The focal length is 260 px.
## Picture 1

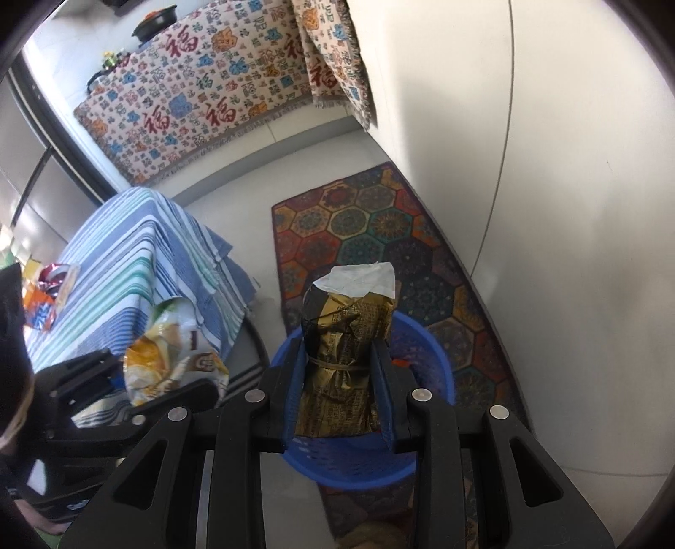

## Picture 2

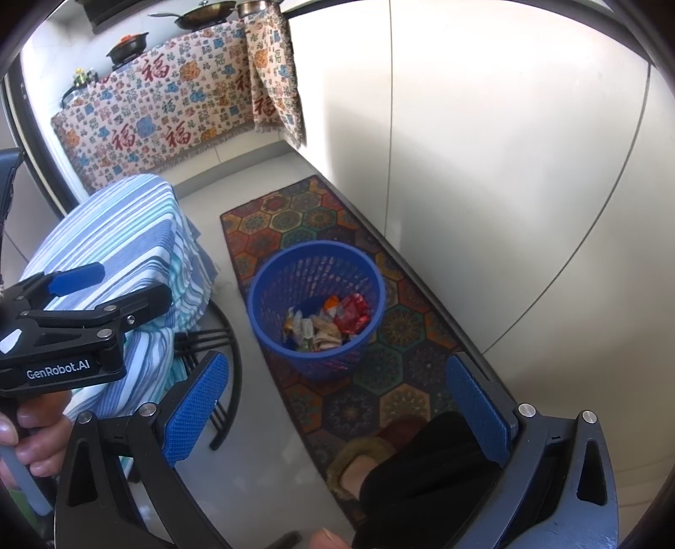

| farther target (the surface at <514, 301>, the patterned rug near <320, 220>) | The patterned rug near <320, 220>. |
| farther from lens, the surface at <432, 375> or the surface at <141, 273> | The surface at <432, 375>. |
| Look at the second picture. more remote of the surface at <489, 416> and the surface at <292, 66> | The surface at <292, 66>. |
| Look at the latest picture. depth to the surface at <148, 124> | 73 cm. |
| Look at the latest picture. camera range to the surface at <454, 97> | 27 cm. |
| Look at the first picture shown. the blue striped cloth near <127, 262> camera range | 23 cm. |
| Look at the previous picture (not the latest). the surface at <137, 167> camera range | 79 cm. |
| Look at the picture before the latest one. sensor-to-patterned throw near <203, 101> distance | 69 cm. |
